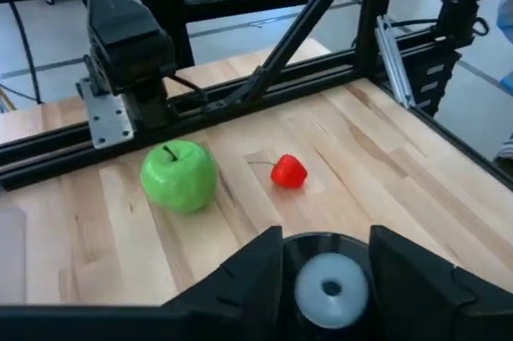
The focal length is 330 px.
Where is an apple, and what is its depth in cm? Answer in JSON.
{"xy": [179, 174], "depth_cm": 33.5}
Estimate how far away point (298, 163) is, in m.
0.393
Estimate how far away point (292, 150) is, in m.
0.453
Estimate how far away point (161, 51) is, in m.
0.371
